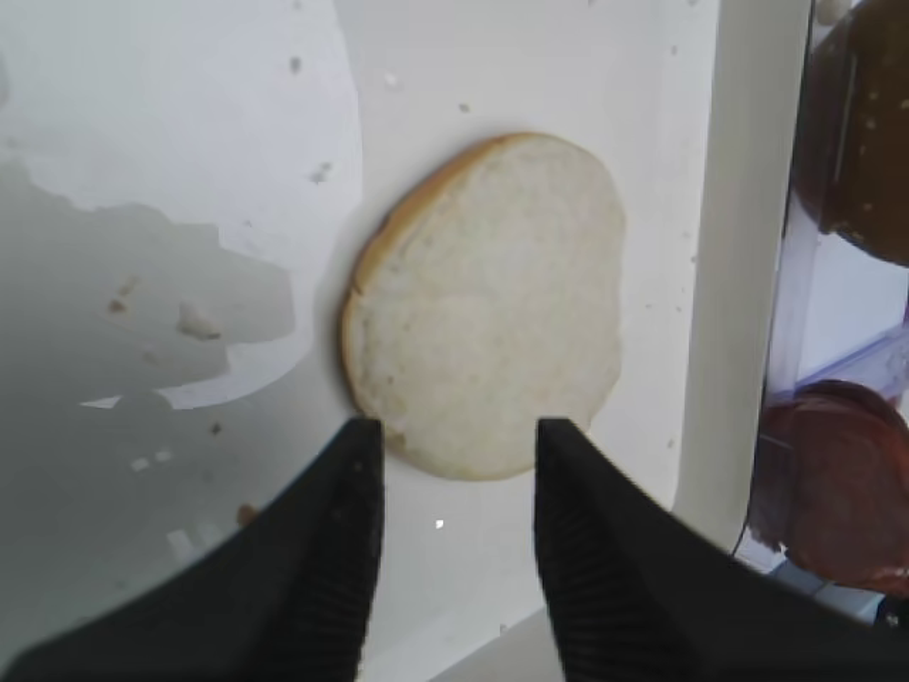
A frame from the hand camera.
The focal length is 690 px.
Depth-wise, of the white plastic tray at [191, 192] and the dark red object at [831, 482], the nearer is the white plastic tray.
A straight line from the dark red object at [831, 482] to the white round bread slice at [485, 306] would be 6.0 in long.
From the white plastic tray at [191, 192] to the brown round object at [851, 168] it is 7.4 in.
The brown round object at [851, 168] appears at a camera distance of 8.3 in.
